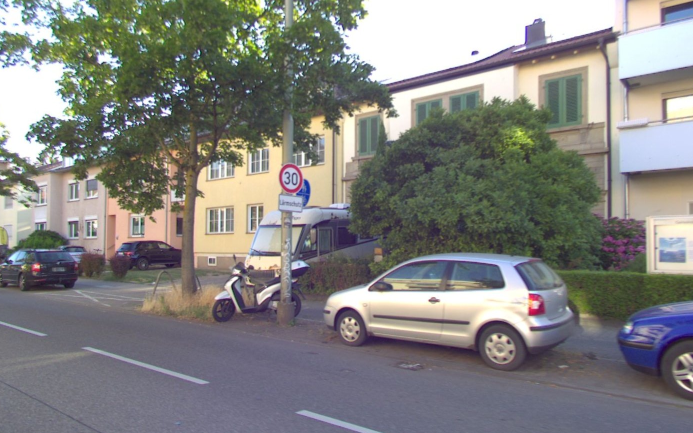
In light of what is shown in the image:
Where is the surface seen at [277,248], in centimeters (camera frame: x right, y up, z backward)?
(-218, -98, -1548)

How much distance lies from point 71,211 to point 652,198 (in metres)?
40.5

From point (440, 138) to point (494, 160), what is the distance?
1342 mm

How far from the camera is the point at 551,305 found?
6453 mm

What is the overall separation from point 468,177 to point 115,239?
103ft

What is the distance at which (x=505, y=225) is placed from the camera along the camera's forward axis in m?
10.1

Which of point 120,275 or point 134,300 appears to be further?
point 120,275

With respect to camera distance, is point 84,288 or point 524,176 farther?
point 84,288

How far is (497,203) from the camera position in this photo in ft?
34.8

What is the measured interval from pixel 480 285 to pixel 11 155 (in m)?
24.1

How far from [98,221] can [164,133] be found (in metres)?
30.5

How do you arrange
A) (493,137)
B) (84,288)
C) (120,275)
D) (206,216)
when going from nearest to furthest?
(493,137)
(84,288)
(120,275)
(206,216)

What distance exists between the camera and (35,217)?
42.4 metres

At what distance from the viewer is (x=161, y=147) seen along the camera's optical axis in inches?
496

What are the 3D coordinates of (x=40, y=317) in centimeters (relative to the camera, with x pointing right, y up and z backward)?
(-687, -219, -1074)

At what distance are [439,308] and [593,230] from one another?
20.8ft

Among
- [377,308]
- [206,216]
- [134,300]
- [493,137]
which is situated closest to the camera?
[377,308]

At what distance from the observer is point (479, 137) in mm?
11918

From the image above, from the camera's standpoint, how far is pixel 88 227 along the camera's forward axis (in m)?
38.4

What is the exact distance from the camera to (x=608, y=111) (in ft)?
54.3

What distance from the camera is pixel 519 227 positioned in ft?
34.5

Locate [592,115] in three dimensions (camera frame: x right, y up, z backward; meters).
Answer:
(8.00, 3.19, -16.89)

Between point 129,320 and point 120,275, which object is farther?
point 120,275
